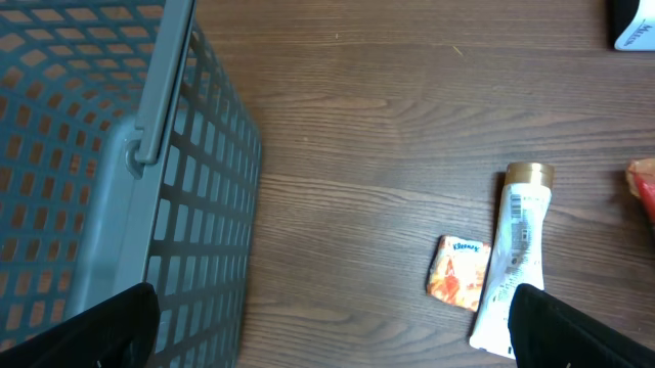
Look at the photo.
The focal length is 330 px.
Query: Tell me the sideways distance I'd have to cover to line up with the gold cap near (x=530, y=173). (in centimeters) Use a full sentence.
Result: Compared with the fingertips, the gold cap near (x=530, y=173) sits off to the side by 21.8 cm right.
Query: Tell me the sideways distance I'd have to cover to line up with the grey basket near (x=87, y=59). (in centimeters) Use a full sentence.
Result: Compared with the fingertips, the grey basket near (x=87, y=59) sits off to the side by 27.4 cm left.
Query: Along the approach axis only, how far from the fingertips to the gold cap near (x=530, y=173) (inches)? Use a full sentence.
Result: Counting only the direction the gripper points, the gold cap near (x=530, y=173) is ahead of the jaw tips by 10.1 in.
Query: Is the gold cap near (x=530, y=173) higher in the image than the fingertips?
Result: Yes.
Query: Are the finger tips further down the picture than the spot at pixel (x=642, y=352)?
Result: No.
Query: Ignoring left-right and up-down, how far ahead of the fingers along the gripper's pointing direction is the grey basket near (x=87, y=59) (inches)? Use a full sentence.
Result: The grey basket near (x=87, y=59) lies ahead of the gripper tips, along the gripper axis, by 12.8 in.
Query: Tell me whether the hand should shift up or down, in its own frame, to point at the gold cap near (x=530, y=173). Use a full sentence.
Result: To aim directly at the gold cap near (x=530, y=173), the end effector must shift, in its own frame, down.
